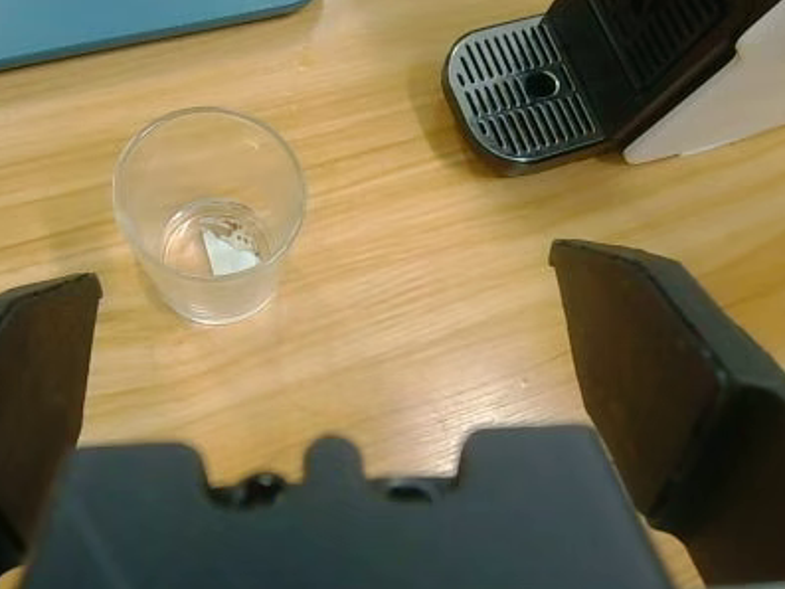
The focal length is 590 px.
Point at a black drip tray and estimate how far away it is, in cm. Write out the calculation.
Position in the image: (521, 103)
Edges: (482, 31), (551, 165)
Span in pixels = √((551 − 482)² + (165 − 31)²) = 151 px
Actual span ≈ 8.5 cm
Depth = focal length × actual span ÷ span in pixels = 590 × 8.5 ÷ 151 = 33.2 cm
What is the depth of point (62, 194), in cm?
29.7
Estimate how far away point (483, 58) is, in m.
0.323
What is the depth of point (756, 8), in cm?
22.6
